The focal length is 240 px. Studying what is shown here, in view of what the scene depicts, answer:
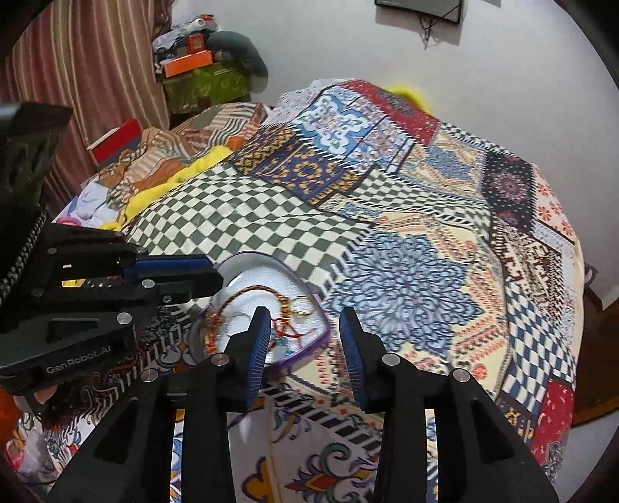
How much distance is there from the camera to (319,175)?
13.54 inches

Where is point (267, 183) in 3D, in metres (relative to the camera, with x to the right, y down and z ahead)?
(-0.045, -0.097, 0.309)

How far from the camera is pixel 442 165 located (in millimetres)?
414

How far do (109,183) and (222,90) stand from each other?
3.284ft

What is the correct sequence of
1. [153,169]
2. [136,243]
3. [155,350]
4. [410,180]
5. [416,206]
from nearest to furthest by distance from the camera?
[155,350] → [136,243] → [416,206] → [410,180] → [153,169]

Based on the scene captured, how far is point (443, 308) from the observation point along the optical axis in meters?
0.169

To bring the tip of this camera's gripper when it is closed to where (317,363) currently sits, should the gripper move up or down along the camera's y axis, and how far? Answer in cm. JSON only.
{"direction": "down", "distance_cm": 4.2}

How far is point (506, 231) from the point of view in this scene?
25.7 centimetres

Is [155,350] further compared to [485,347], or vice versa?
[155,350]

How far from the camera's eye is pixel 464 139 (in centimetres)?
46.3

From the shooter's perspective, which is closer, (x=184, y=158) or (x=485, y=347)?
(x=485, y=347)

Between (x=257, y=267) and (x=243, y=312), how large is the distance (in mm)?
41

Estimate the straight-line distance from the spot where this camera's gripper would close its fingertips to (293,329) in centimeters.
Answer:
3.4

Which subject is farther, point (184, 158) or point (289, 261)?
point (184, 158)

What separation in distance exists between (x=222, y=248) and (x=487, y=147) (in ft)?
2.132

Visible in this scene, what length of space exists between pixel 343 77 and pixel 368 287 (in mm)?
1317

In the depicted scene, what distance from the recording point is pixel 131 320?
7.8 cm

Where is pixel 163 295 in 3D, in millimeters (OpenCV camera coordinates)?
(-71, 20, 108)

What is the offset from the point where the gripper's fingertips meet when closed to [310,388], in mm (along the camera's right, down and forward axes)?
(5, 55, 18)

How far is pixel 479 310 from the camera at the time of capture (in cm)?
15.5

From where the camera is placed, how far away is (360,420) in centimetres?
11.3

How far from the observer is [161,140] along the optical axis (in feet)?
2.300

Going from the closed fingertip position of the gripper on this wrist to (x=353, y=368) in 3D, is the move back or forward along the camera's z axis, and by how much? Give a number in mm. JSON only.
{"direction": "back", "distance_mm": 46}

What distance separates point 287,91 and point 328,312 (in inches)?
60.83

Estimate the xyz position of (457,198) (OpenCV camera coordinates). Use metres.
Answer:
(0.247, -0.091, 0.313)

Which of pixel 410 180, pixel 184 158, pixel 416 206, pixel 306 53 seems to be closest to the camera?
pixel 416 206

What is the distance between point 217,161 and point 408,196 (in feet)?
1.199
